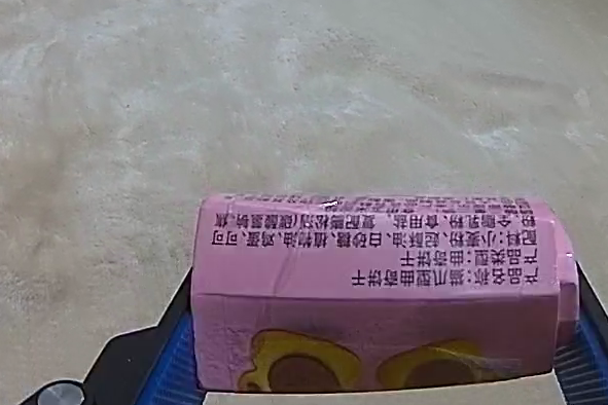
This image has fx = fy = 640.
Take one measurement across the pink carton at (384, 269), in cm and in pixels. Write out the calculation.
Real size ≈ 3.2 cm
Edge pixels: (384, 196), (384, 389)
Size in pixels = 389 − 196 = 193 px
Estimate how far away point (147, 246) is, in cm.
25.6
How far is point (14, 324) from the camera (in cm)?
20.3
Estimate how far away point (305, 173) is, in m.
0.327
